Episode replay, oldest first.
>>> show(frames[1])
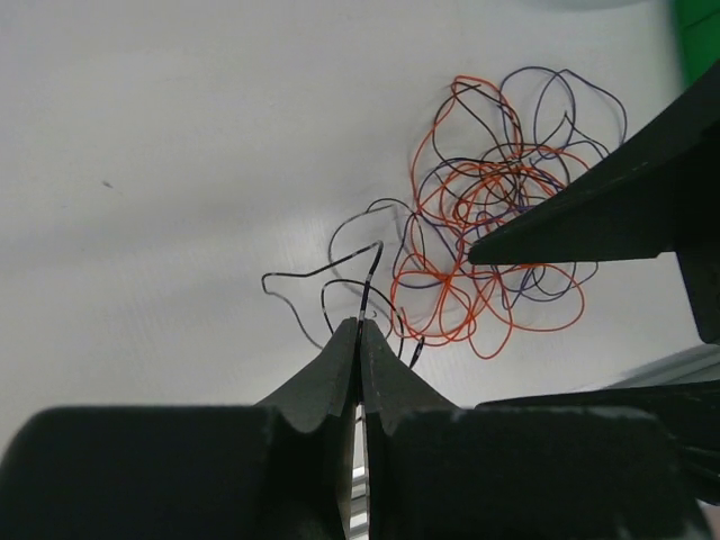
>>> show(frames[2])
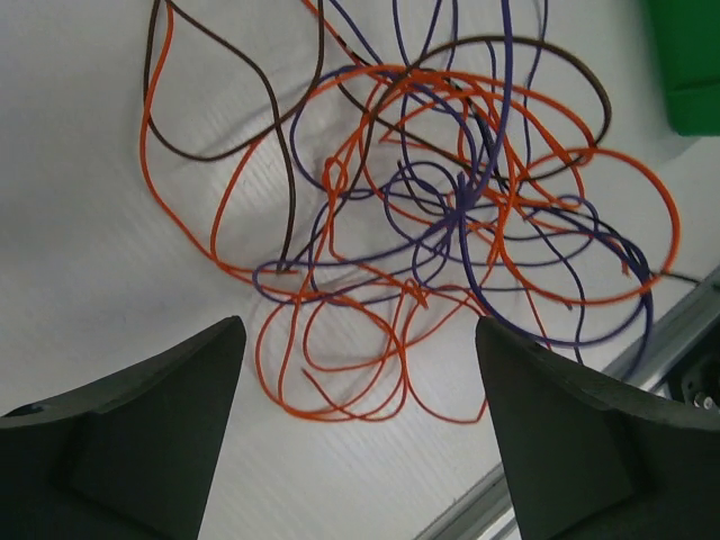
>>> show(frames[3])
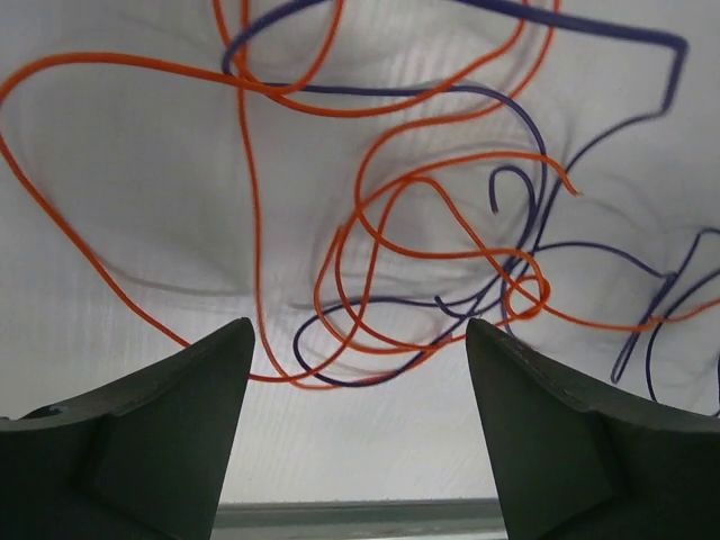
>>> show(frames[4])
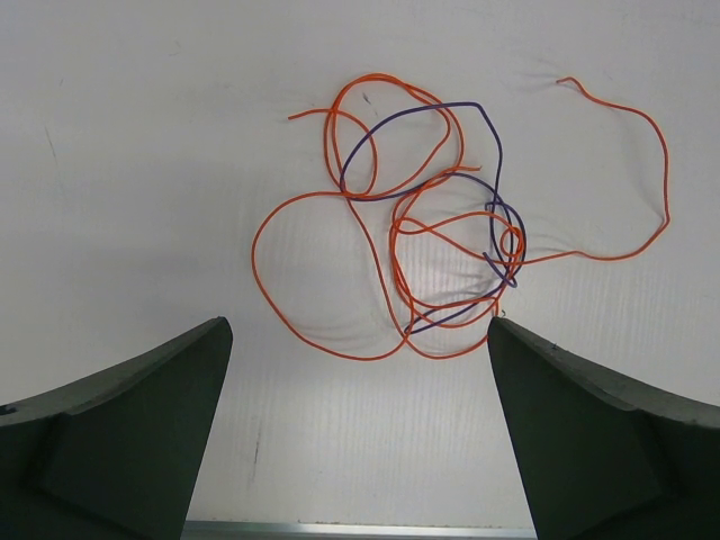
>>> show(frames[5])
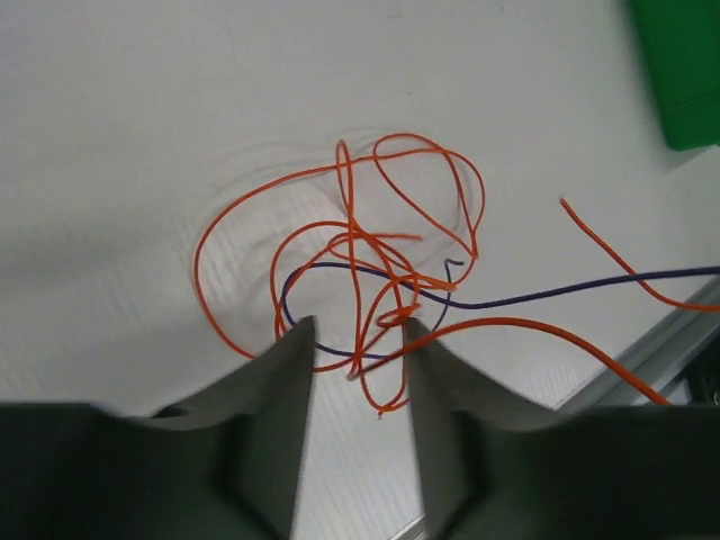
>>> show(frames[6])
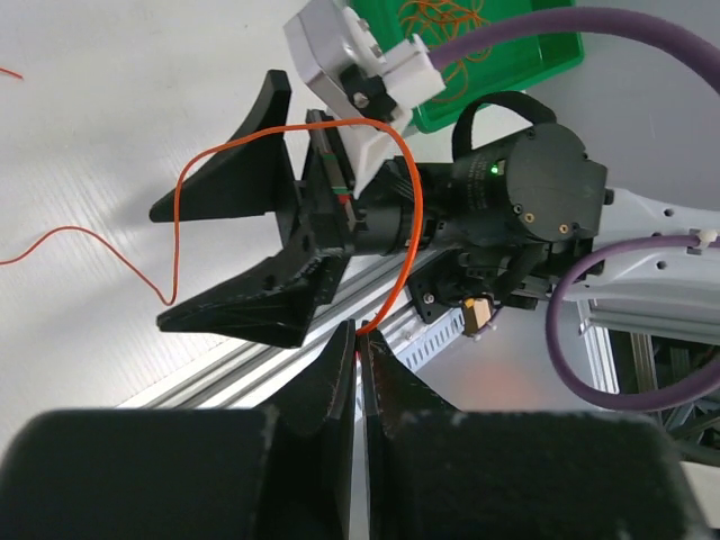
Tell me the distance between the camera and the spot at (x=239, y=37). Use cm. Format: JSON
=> {"estimate_cm": 41.0}
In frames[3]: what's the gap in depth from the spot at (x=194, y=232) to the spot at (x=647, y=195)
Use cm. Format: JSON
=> {"estimate_cm": 3.1}
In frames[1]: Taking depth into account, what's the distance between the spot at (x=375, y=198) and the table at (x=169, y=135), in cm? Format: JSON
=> {"estimate_cm": 16.3}
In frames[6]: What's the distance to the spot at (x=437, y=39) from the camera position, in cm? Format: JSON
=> {"estimate_cm": 55.3}
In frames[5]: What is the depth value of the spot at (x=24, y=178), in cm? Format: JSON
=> {"estimate_cm": 17.4}
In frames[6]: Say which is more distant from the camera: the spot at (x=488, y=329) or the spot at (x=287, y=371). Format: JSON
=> {"estimate": "spot at (x=488, y=329)"}
